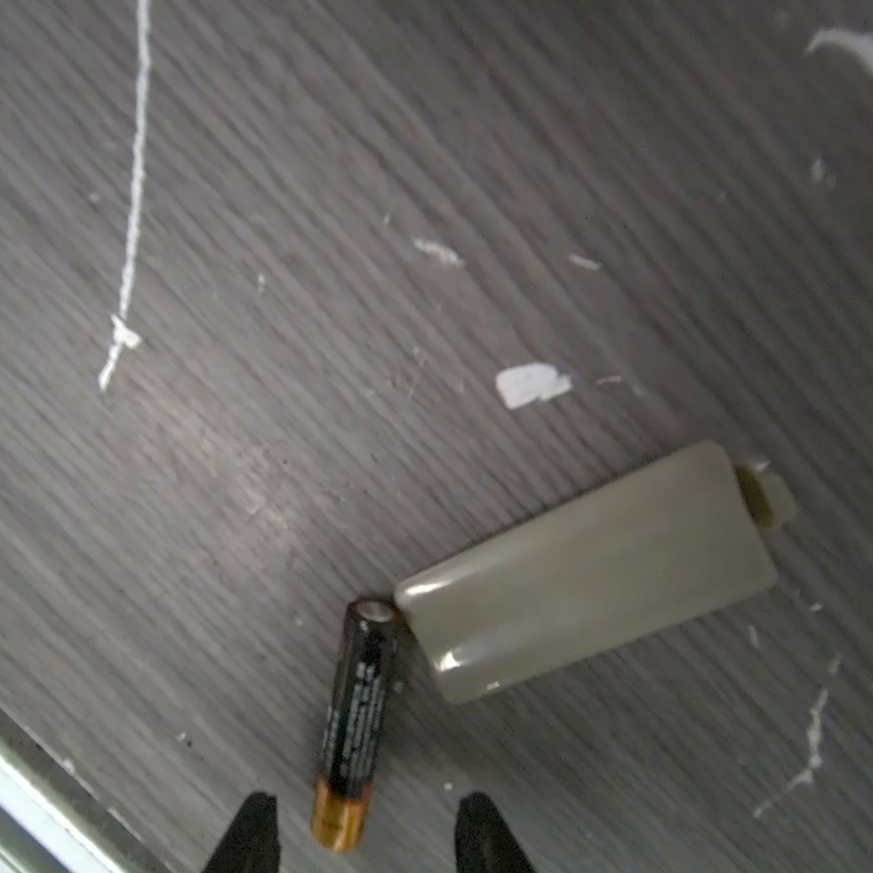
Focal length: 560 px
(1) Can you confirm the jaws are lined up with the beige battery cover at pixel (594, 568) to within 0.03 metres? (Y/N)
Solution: N.
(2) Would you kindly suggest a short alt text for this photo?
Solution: Battery and plastic cover on scuffed wood-grain surface
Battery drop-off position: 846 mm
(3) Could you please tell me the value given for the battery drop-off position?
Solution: 846 mm
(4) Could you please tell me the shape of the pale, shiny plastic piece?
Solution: Rectangular with rounded corners
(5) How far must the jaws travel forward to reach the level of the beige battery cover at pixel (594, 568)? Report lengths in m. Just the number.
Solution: 0.014
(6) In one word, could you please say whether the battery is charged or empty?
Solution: Unknown
